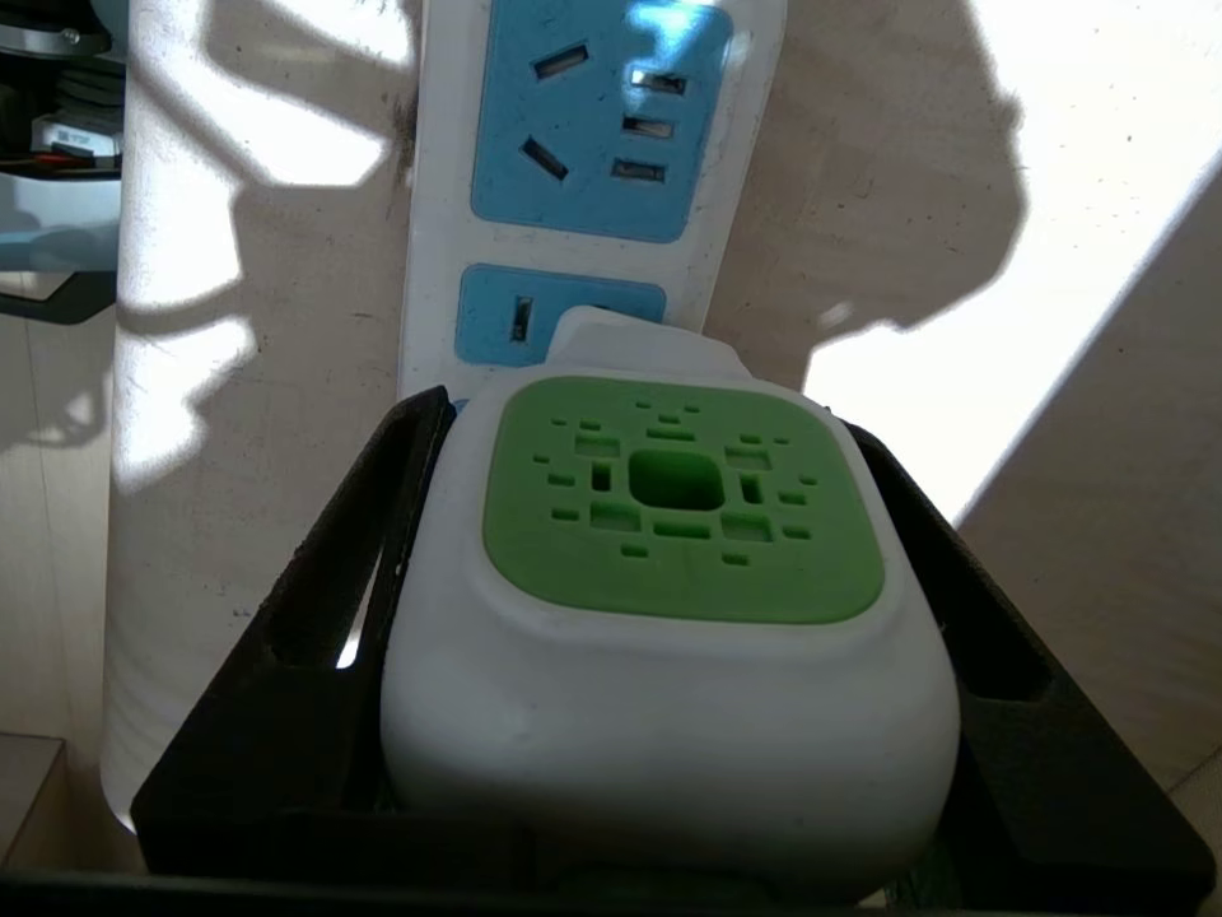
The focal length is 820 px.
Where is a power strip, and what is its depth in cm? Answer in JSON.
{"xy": [443, 191], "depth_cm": 13.3}
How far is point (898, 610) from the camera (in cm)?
7.1
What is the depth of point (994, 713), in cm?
7.4
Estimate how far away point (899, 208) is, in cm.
16.6
